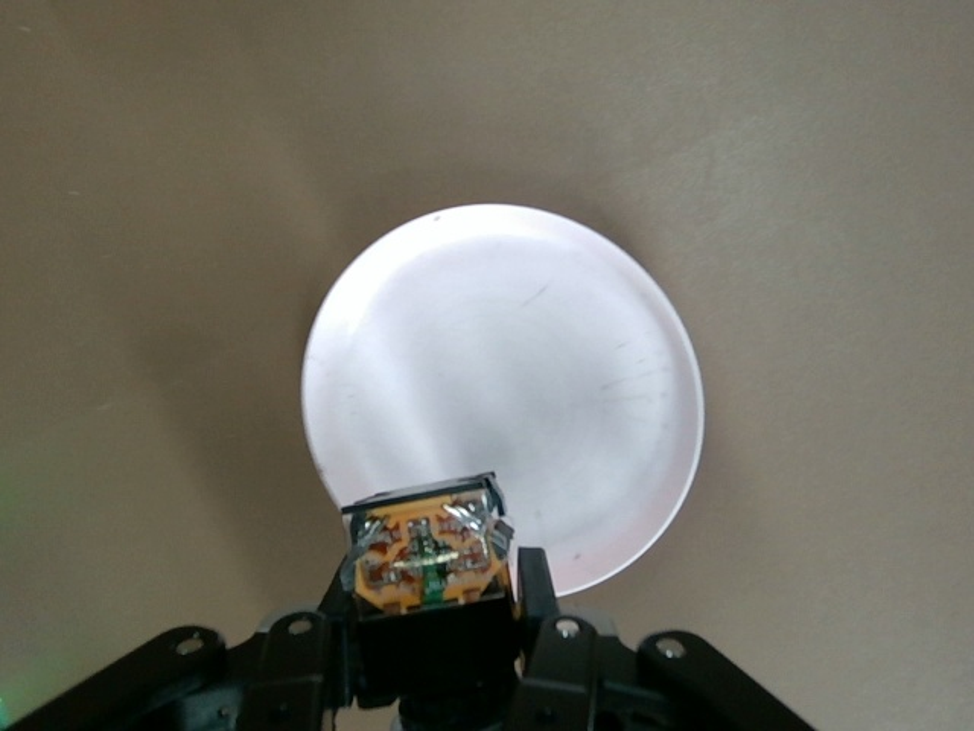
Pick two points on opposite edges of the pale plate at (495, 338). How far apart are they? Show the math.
Physical size ≈ 18.7 cm
Edges: (321, 308), (698, 461)
Size in pixels = √((698 − 321)² + (461 − 308)²) = 407 px
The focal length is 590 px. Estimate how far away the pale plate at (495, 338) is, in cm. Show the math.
Distance from the camera = focal length × physical size ÷ size in pixels = 590 × 18.7 ÷ 407 = 27.1 cm
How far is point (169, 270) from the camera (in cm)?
31.2
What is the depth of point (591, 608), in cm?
29.4
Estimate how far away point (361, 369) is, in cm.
28.9
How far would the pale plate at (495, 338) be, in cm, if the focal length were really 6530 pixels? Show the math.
Distance from the camera = focal length × physical size ÷ size in pixels = 6530 × 18.7 ÷ 407 = 300.0 cm
